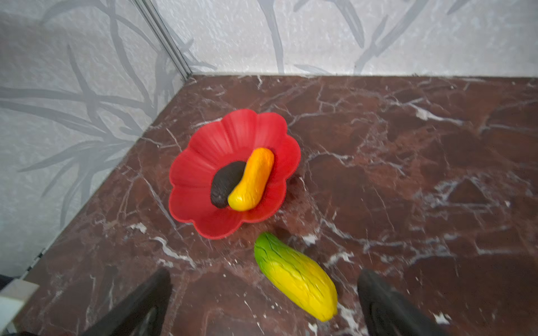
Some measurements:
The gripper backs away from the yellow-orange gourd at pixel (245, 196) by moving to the right.
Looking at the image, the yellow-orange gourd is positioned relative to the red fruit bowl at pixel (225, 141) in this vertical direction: down.
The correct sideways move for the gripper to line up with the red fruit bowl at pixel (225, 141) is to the left.
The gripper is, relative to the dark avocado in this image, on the right.
